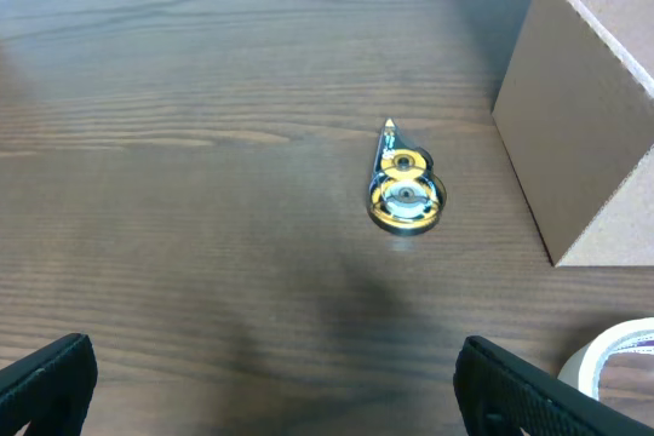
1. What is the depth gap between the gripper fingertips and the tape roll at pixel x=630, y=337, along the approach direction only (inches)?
Estimated 2.3 inches.
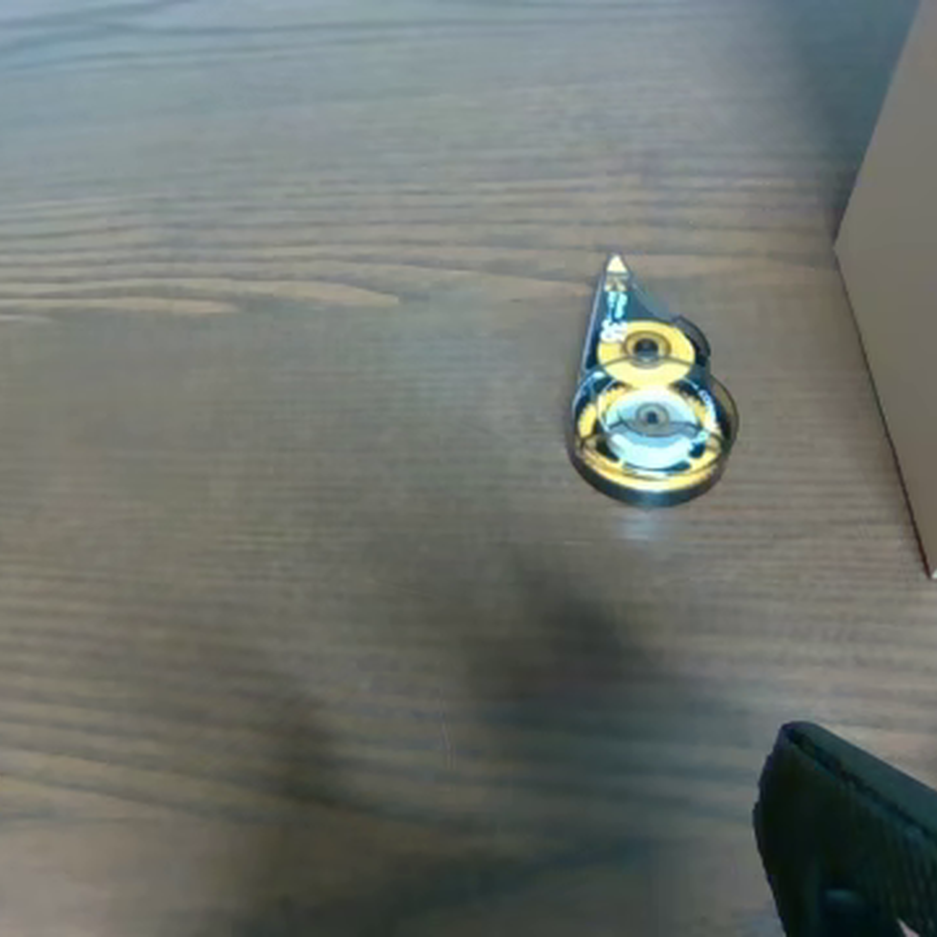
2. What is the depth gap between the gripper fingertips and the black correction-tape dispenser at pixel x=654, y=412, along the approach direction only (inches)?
Estimated 6.2 inches.
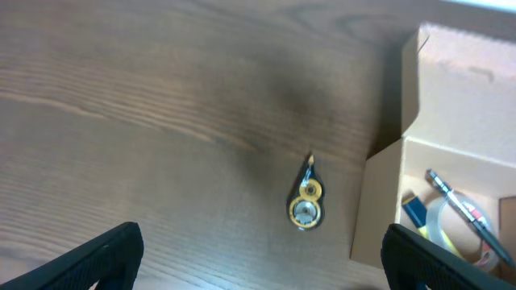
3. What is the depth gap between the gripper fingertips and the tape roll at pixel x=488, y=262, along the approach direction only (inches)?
Estimated 5.9 inches.
